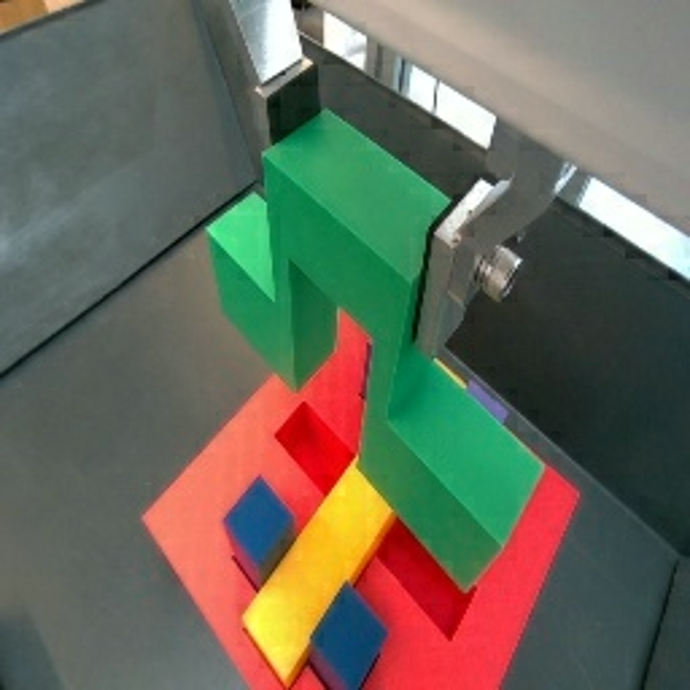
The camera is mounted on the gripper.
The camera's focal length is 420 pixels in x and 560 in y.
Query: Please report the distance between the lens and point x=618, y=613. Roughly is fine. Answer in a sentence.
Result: I'd say 33 cm.
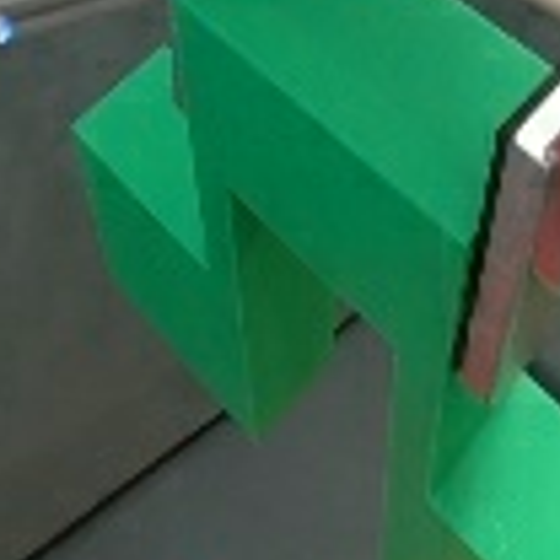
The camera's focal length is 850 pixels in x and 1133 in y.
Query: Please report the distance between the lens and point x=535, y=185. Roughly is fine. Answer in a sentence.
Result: I'd say 10 cm.
